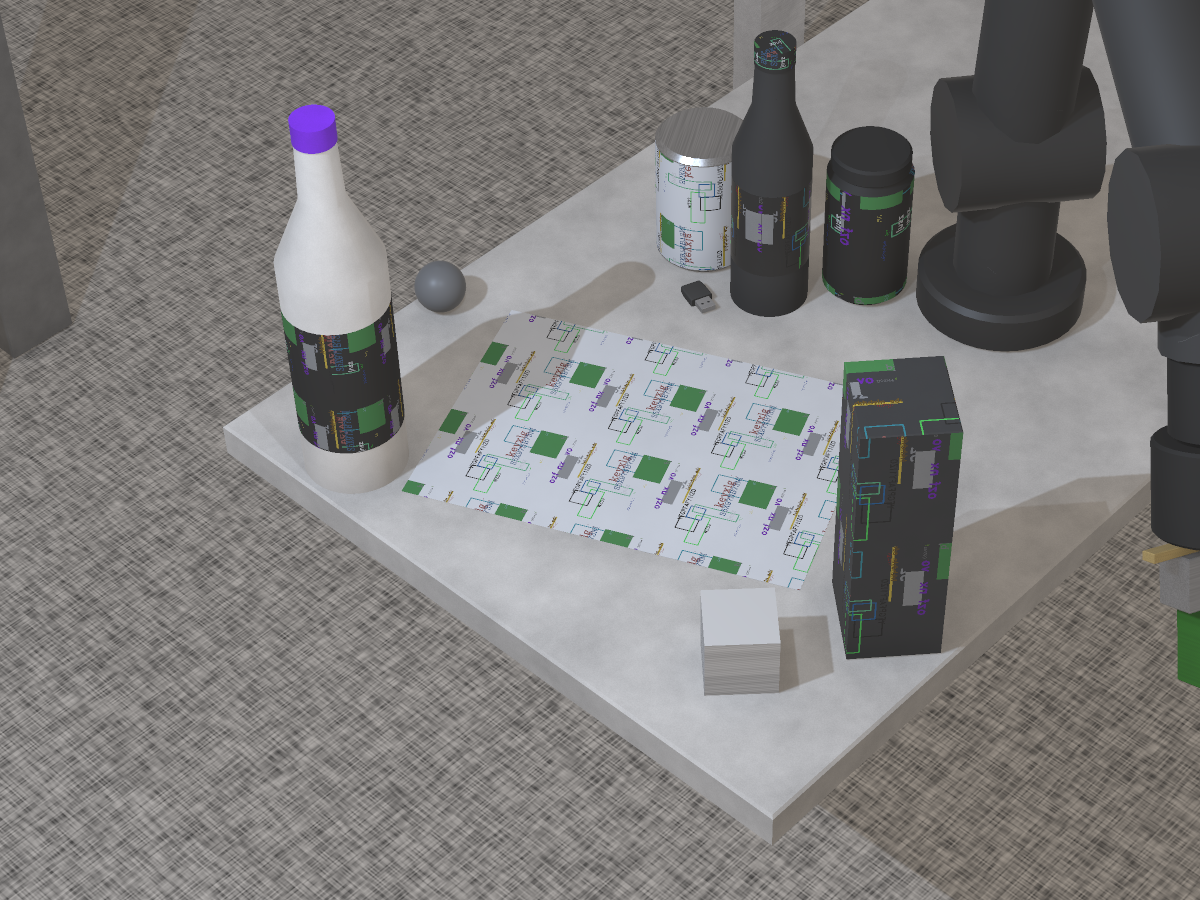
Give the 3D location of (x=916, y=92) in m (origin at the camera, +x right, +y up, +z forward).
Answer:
(0.269, 0.304, 2.086)

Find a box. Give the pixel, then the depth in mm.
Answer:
[895,505], 1529 mm

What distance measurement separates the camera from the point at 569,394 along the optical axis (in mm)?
1822

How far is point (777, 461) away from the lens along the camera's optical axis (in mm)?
1765

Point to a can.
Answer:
(695,188)

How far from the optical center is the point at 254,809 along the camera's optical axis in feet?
8.430

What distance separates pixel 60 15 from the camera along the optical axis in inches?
143.96

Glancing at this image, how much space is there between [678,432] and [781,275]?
156 millimetres

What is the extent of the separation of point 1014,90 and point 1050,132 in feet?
0.168

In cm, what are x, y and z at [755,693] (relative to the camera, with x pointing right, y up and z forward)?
(10.2, -15.9, 160.7)

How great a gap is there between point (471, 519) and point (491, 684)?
0.976 meters

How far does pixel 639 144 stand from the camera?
3386mm

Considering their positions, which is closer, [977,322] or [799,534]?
[799,534]

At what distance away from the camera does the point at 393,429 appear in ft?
5.687

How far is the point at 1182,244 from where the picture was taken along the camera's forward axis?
1315 mm

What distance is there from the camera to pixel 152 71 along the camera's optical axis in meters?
3.545

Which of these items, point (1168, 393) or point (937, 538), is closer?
point (1168, 393)

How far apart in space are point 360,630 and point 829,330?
3.374 ft

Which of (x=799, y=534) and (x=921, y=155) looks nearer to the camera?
(x=799, y=534)
